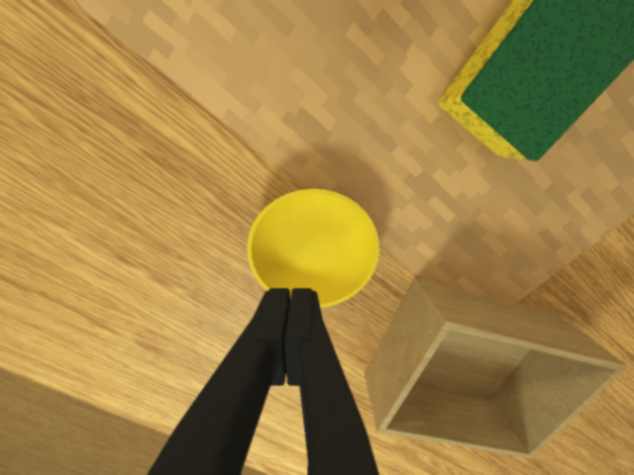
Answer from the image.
* **gap fingertips the bowl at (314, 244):** 10.2 centimeters
* **TCP correction for the bin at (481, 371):** 19.1 centimeters to the right, 17.2 centimeters down
* **tool tip to the sponge:** 18.4 centimeters
* **Euclidean distance to the point at (397, 375) from fingertips:** 15.5 centimeters
